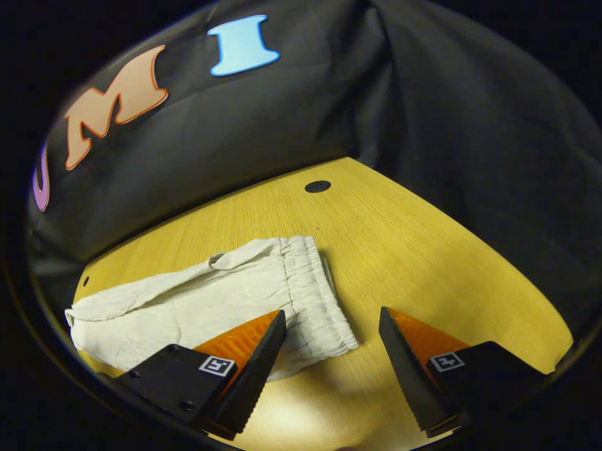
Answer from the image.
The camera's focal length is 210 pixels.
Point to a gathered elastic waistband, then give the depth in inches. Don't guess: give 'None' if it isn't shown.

(x=315, y=287), 6.7 inches

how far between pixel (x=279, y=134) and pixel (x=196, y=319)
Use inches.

18.0 inches

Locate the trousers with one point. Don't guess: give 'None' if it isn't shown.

(x=196, y=306)

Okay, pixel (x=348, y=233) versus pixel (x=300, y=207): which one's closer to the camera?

Pixel (x=348, y=233)

